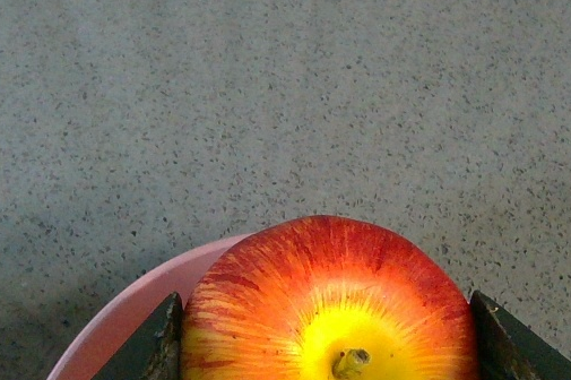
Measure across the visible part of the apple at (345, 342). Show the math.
Actual size ≈ 5.8 cm
Edge pixels: (182, 342), (475, 342)
Apparent size = 475 - 182 = 293 px
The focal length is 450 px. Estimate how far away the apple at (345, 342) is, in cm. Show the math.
Depth = focal length * actual size / apparent size = 450 * 5.8 / 293 = 8.9 cm
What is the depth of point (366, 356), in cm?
8.1
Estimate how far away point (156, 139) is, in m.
0.23
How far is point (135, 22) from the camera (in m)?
0.28
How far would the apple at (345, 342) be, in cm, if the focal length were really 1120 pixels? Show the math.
Depth = focal length * actual size / apparent size = 1120 * 5.8 / 293 = 22.2 cm
